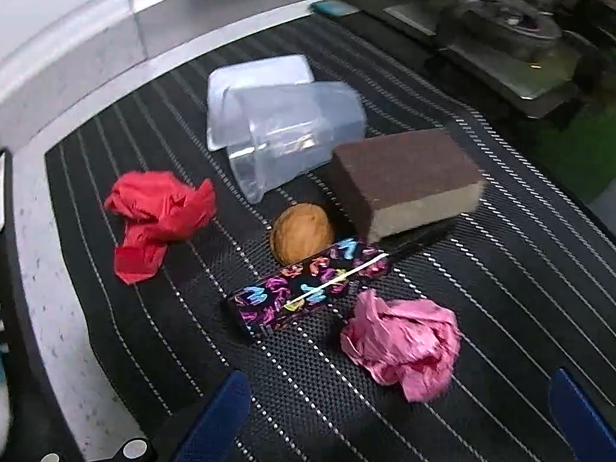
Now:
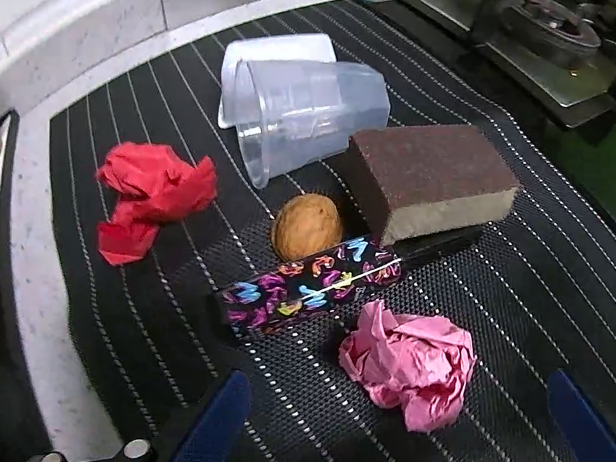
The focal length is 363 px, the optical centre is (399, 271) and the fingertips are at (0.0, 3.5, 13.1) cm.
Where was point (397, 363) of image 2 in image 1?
[391, 339]
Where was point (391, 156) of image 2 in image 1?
[369, 164]
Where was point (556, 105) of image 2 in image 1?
[519, 99]
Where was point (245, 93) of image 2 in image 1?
[234, 118]
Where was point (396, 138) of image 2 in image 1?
[373, 148]
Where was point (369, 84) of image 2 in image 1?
[345, 101]
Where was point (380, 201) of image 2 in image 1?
[363, 205]
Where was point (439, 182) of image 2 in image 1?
[414, 183]
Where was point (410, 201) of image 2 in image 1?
[389, 202]
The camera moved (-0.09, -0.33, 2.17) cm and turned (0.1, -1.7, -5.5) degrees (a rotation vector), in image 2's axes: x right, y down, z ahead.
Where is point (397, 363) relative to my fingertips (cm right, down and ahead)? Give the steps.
Same point in image 1: (391, 339)
Lens distortion: small
With the camera's turn undone = (391, 339) rotated by (-0.1, 1.7, 5.5) degrees = (395, 339)
Disparity in y = 339 - 363 = -24 px
Pixels from centre = 339 - 271 = 68 px
Depth = (focal length · move down - pixels from centre · move ahead) / disparity = (363 · (-0.33) - 68 · 2.17) / (-24) = (-119.79 - 147.56) / (-24) = -267.35 / (-24) = 11.1 cm
Right of the camera = (x - centre x) · depth / focal length = (397 - 399) · 11.1 / 363 = -0.1 cm
Down from the camera = (y - centre y) · depth / focal length = (363 - 271) · 11.1 / 363 = 2.8 cm
Offset = (right, down, depth) - fingertips = (-0.1, 2.8, 11.1) - (0.0, 3.5, 13.1) = (-0.1, -0.7, -2.0) cm
Would closing now pinch that exact spot? maybe
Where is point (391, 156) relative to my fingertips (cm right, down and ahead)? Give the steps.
Same point in image 1: (369, 164)
Lens distortion: small
With the camera's turn undone = (369, 164) rotated by (-0.1, 1.7, 5.5) degrees = (390, 163)
Disparity in y = 163 - 156 = 7 px, too small to triangulate
Depth ≈ 14.7 cm
Right of the camera = (x - centre x) · depth / focal length = (391 - 399) · 14.7 / 363 = -0.3 cm
Down from the camera = (y - centre y) · depth / focal length = (156 - 271) · 14.7 / 363 = -4.7 cm
Offset = (right, down, depth) - fingertips = (-0.3, -4.7, 14.7) - (0.0, 3.5, 13.1) = (-0.3, -8.2, 1.6) cm
Would closing now pinch that exact spot? no
